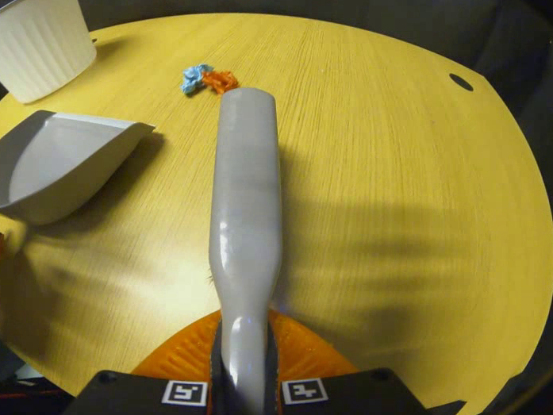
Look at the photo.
How far are the spot at pixel (x=48, y=200) and the broom @ (x=245, y=194) from each other? No need to be exact.
0.14 meters
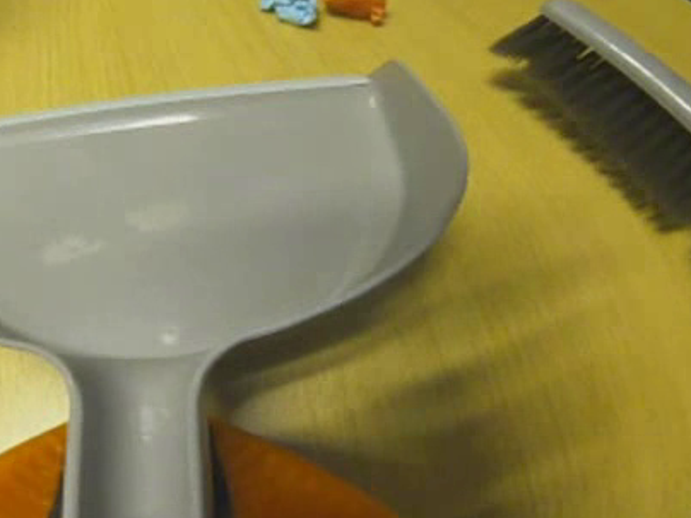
How far are the spot at pixel (x=79, y=306) and the spot at pixel (x=380, y=130) from each other? No need to be exact.
0.13 meters
